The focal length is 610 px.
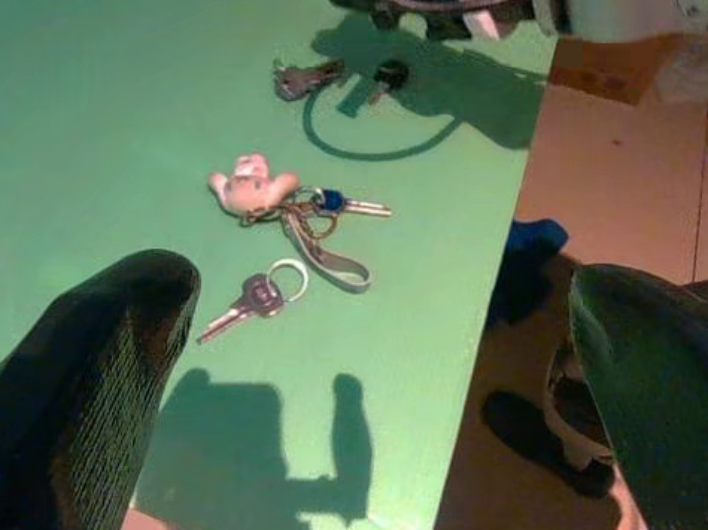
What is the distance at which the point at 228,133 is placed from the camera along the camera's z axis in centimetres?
37.6

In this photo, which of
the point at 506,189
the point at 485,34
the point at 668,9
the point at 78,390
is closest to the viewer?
the point at 78,390

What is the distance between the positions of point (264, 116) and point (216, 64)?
0.058 meters

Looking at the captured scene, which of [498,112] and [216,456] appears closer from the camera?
[216,456]

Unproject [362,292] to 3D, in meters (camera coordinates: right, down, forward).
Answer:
(0.005, 0.015, 0.334)

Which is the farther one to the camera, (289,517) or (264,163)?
(264,163)

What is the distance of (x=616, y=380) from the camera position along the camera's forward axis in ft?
0.300

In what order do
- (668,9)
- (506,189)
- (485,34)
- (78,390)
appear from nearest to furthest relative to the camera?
(78,390), (668,9), (485,34), (506,189)

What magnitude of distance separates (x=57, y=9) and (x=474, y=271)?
0.353 meters

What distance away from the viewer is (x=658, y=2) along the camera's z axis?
26.4 centimetres

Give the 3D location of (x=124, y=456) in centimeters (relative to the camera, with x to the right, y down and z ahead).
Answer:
(-3.0, 2.5, 7.9)

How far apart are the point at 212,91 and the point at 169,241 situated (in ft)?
0.379

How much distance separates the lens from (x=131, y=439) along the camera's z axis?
0.268 feet

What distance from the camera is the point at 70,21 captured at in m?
0.417

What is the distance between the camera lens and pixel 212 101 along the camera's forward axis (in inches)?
15.24

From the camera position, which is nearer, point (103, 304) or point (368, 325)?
point (103, 304)

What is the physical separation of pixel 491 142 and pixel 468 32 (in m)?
0.083

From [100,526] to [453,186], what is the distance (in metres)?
0.320

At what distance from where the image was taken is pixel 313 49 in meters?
0.413

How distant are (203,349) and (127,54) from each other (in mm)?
226

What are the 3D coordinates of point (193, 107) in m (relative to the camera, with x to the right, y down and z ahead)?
(-0.105, -0.102, 0.385)

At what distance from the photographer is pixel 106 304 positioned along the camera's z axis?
2.98 inches

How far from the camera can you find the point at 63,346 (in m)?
0.068
